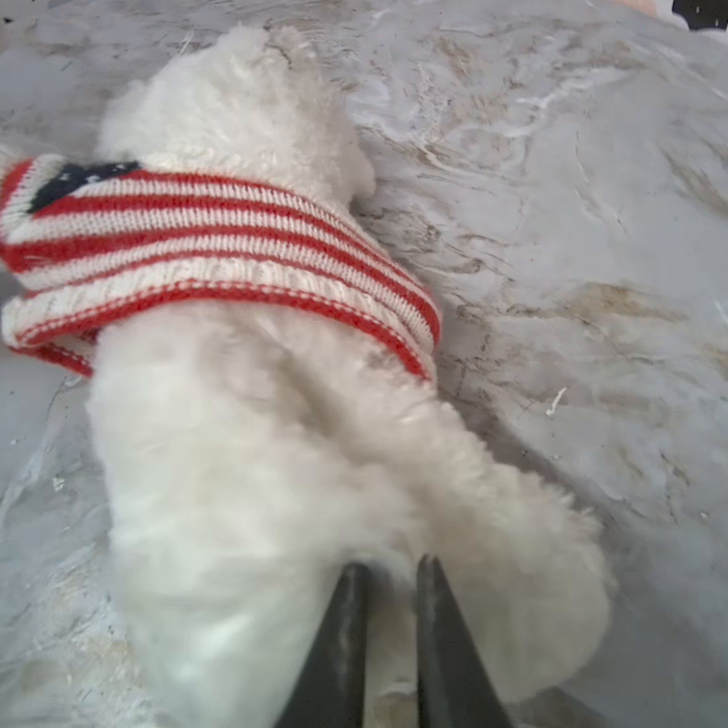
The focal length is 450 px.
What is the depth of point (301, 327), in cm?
13.5
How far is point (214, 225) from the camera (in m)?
0.140
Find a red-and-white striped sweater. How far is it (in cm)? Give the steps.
Pixel: (113, 241)
Endpoints: (3, 265), (402, 268)
Span in pixels = sqrt((402 - 3)^2 + (268 - 265)^2) = 399 px
Physical span ≈ 13.3 cm
Depth = focal length * physical span / span in pixels = 450 * 13.3 / 399 = 15.0 cm
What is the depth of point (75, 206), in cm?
14.5
